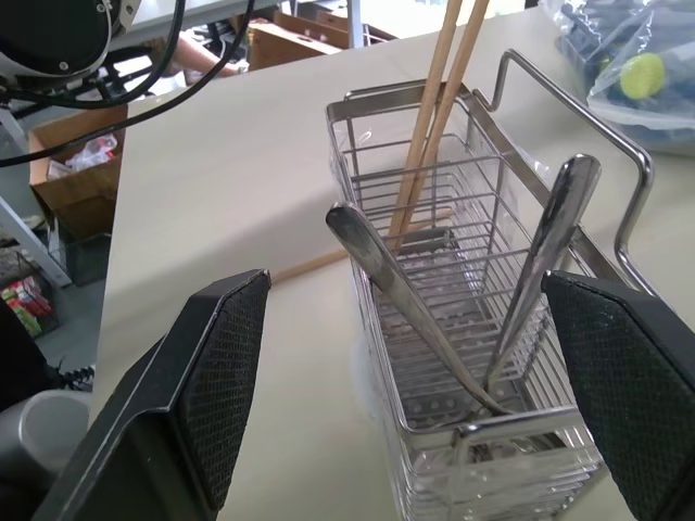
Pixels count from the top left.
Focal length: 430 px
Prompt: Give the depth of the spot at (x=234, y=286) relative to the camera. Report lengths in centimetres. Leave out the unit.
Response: 8.3

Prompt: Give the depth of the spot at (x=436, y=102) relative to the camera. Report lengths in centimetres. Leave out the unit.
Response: 24.3

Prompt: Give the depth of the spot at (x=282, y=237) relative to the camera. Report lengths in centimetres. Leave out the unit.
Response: 37.9

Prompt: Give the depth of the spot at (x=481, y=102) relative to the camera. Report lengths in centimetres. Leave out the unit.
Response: 22.2

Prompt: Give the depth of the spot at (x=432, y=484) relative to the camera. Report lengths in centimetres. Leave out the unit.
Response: 14.2

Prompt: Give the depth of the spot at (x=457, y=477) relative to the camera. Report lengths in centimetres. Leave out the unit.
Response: 13.8

